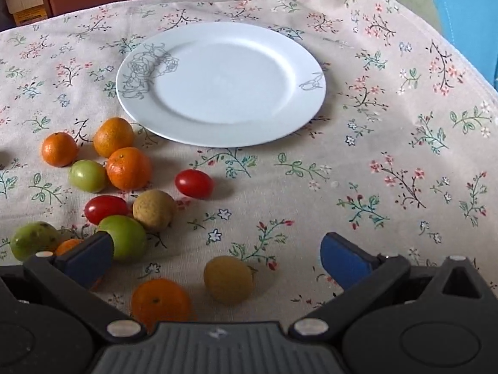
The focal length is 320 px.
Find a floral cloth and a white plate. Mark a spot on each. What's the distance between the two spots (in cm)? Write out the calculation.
Floral cloth: pixel (414, 160), depth ≈ 25.0 cm
White plate: pixel (222, 85), depth ≈ 30.6 cm
Offset across the image ≈ 19.0 cm
Depth offset = 30.6 - 25.0 = 5.6 cm
Distance = √(offset across the image² + depth offset²) = √(19.0² + 5.6²) = 19.8 cm
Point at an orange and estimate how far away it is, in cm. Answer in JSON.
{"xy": [160, 299], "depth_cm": 15.7}
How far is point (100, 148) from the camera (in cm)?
23.7
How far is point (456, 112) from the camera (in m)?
0.227
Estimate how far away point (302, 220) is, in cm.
21.6
